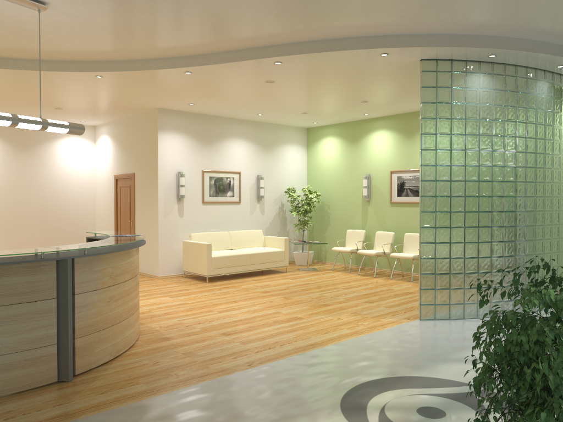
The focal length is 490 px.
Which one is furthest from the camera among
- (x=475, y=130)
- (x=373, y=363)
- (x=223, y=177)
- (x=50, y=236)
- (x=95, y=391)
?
(x=50, y=236)

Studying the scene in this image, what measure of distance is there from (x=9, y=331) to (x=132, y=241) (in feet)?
4.70

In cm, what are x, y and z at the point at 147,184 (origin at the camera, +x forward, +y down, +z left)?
(988, -53, 271)

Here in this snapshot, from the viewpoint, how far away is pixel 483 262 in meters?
6.39

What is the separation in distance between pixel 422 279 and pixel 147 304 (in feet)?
13.0

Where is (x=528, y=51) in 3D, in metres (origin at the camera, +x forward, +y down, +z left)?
(5.90, -1.93, -2.99)

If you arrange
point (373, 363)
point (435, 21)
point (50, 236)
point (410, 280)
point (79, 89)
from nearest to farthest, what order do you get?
1. point (373, 363)
2. point (435, 21)
3. point (79, 89)
4. point (410, 280)
5. point (50, 236)

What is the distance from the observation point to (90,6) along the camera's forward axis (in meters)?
4.89

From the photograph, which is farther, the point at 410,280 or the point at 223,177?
the point at 223,177

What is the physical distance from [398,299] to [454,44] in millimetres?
3838

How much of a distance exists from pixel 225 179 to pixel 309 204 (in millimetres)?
2296

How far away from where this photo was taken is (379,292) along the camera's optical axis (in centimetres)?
818

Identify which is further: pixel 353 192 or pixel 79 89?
pixel 353 192

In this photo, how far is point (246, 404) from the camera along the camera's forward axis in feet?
12.2

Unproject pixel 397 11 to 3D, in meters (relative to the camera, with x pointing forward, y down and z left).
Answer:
(5.02, -2.06, -1.19)

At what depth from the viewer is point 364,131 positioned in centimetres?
1089

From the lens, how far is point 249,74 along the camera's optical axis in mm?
6967

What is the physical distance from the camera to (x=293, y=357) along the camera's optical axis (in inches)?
189

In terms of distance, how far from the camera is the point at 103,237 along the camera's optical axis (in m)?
6.21

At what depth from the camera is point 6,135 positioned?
418 inches

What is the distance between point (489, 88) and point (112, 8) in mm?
4653

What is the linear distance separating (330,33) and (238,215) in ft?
19.1

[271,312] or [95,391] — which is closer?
[95,391]
